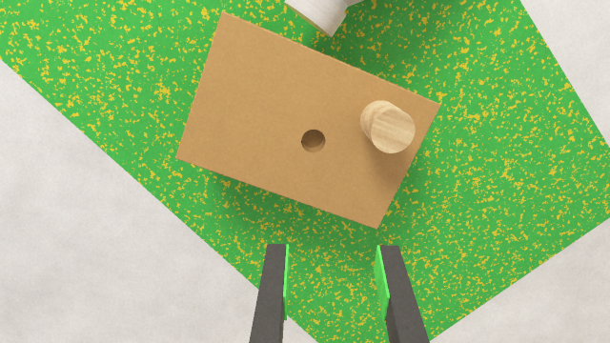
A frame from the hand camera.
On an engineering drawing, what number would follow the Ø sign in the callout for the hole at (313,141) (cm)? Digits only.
1.2
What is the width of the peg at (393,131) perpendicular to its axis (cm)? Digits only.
1.9
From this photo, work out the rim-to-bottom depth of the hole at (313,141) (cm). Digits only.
0.9
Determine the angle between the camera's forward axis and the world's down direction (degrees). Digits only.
20
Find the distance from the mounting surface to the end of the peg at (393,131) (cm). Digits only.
2.5
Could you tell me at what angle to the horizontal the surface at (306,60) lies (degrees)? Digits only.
0
